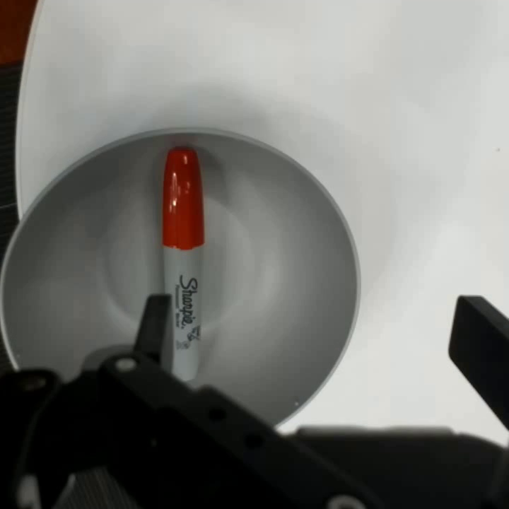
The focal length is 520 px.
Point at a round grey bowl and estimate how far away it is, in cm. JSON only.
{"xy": [82, 266], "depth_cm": 28.1}
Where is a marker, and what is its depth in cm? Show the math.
Position in the image: (182, 186)
Edge pixels: (163, 264), (201, 264)
Apparent size = 201 - 163 = 38 px
Physical size ≈ 2.0 cm
Depth = focal length * physical size / apparent size = 520 * 2.0 / 38 = 27.4 cm
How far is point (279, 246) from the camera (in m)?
0.297
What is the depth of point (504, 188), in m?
0.322
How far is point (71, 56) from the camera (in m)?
0.265
